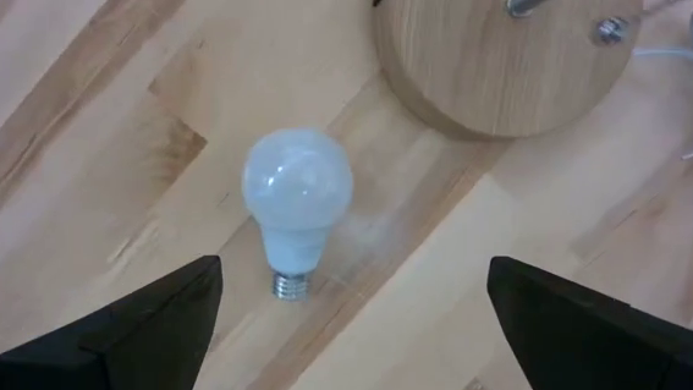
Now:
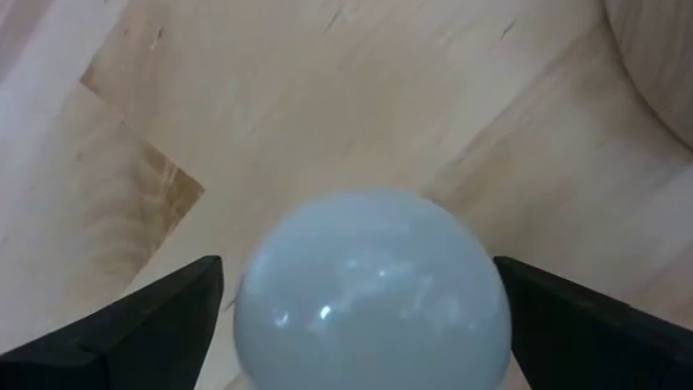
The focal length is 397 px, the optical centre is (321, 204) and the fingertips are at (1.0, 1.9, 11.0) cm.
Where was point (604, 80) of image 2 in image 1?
[386, 92]
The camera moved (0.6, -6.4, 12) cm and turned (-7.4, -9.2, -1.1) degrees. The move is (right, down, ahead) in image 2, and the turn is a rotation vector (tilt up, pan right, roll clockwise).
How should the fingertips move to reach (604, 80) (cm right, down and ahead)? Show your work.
Same point in image 1: (386, 92)
Lens distortion: small
With the camera's turn undone = (386, 92) rotated by (7.4, 9.2, 1.1) degrees = (462, 30)
Parallax in x = 462 - 604 = -142 px
Pixels from centre = 462 - 321 = 141 px
Depth = (focal length * move right - pixels from centre * move ahead) / parallax = (397 * 0.6 - 141 * 12) / (-142) = (238.2 - 1692) / (-142) = -1453.8 / (-142) = 10.2 cm
Right of the camera = (x - centre x) * depth / focal length = (604 - 321) * 10.2 / 397 = 7.3 cm
Down from the camera = (y - centre y) * depth / focal length = (80 - 204) * 10.2 / 397 = -3.2 cm
From the fingertips = (right, down, depth) - fingertips = (7.3, -3.2, 10.2) - (1.0, 1.9, 11.0) = (6.3, -5.1, -0.8) cm
Between the fingers? no
